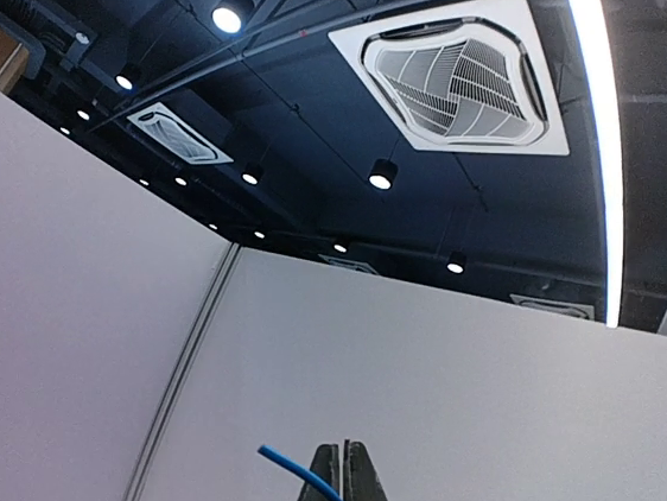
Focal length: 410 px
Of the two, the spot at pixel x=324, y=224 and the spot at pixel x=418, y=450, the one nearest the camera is the spot at pixel x=418, y=450.
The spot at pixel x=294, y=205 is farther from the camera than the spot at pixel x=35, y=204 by 2.00 m.
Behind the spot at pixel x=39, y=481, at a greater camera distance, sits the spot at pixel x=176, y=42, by 1.12 m.
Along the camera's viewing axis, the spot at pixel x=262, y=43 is 1.62 m out.
